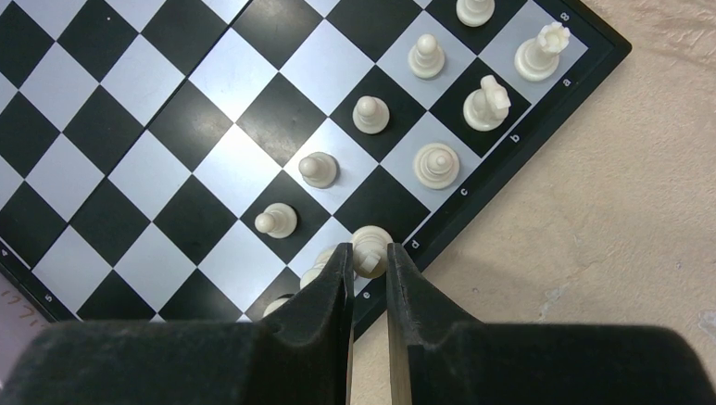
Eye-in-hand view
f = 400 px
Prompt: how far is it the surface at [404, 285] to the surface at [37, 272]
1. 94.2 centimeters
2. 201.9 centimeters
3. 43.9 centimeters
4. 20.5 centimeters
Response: 4

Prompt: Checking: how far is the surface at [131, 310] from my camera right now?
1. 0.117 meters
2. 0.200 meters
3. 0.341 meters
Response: 2

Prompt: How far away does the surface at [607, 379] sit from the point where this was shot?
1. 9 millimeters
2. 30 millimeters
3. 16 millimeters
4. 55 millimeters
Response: 2

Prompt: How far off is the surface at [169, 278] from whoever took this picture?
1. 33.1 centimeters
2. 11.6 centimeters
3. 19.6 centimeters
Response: 3

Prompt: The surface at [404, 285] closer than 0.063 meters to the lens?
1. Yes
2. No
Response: 2

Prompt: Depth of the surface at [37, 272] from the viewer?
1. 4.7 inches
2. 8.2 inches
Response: 2

